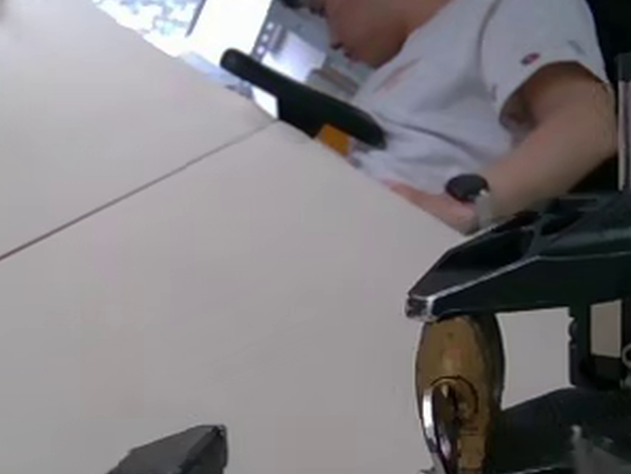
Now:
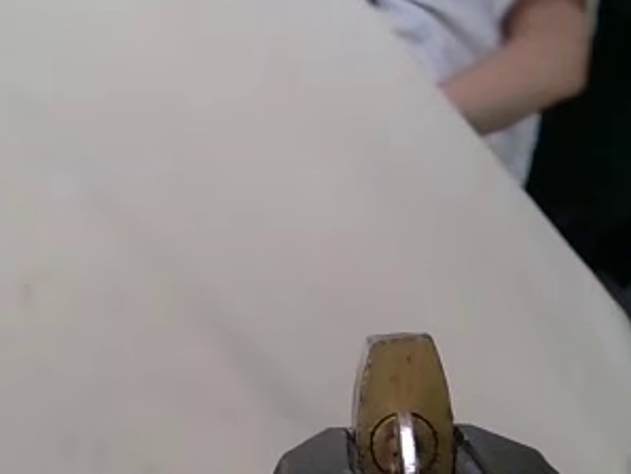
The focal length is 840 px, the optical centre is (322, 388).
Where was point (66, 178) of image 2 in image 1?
hidden
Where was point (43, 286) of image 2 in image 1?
out of view
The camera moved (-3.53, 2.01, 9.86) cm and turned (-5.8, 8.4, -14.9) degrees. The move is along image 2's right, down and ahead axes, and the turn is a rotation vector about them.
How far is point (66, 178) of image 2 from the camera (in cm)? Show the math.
Match in image 1: hidden, so can't triangulate
Estimated depth ≈ 18.5 cm
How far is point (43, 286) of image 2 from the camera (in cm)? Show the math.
Match in image 1: out of view, so can't triangulate
Estimated depth ≈ 16.0 cm
